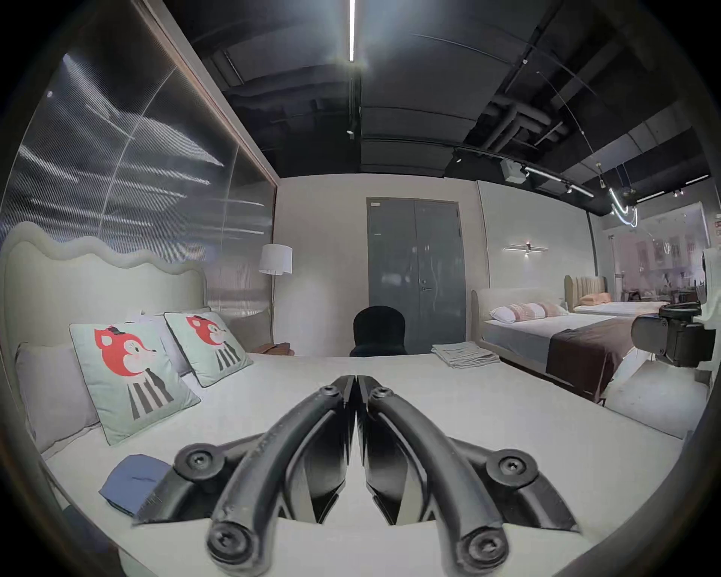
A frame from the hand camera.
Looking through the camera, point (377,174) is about 2.93 metres away.
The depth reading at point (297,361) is 1.18 metres.
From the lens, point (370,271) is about 2.87 metres away.
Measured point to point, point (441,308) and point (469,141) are 2.99 metres apart.
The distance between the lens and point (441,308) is 2.89 metres.
